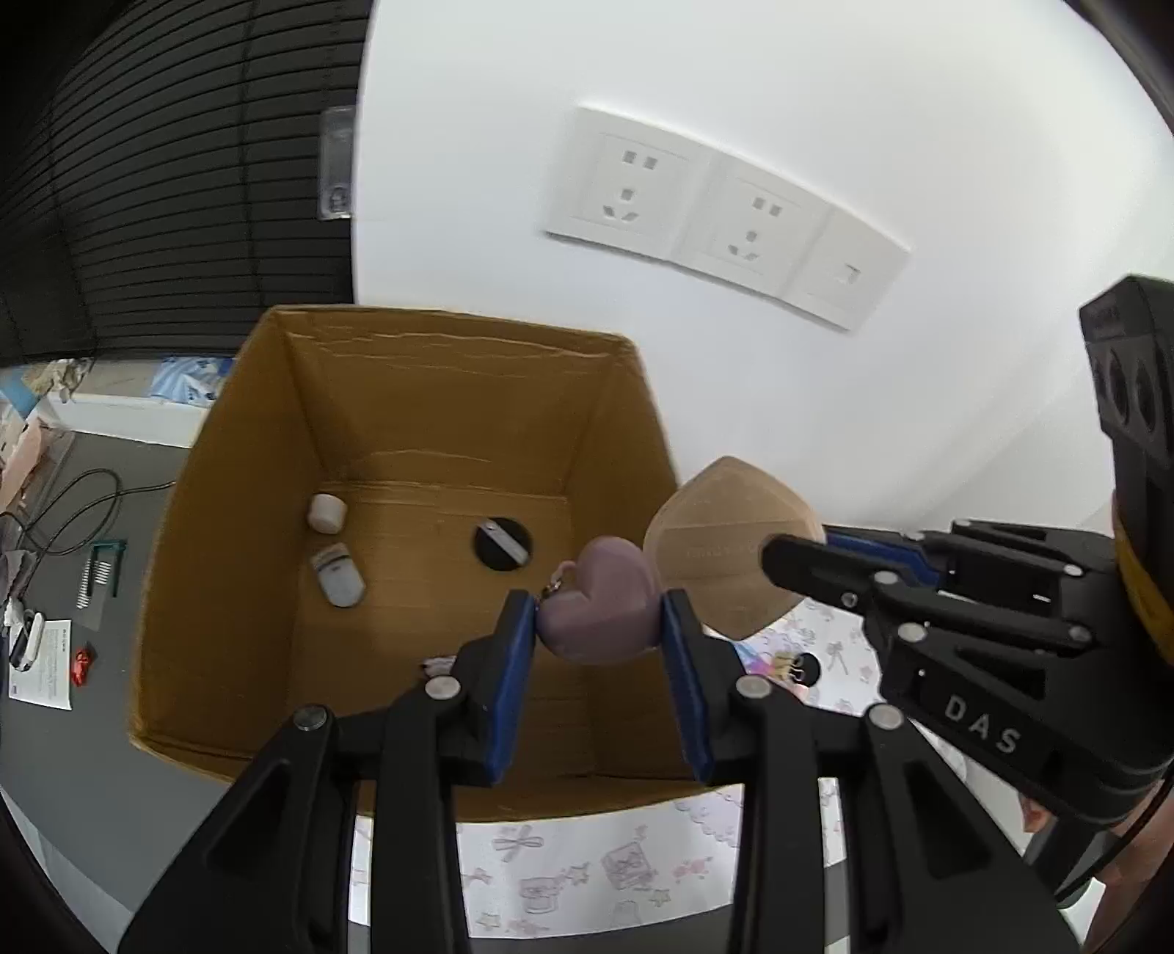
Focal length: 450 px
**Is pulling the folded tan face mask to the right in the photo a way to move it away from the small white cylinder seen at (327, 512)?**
yes

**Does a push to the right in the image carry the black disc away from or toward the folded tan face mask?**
toward

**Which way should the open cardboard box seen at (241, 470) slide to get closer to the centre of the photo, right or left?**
right

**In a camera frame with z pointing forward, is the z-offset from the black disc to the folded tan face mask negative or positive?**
negative

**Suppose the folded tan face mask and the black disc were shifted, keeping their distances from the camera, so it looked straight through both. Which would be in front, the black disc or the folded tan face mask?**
the folded tan face mask

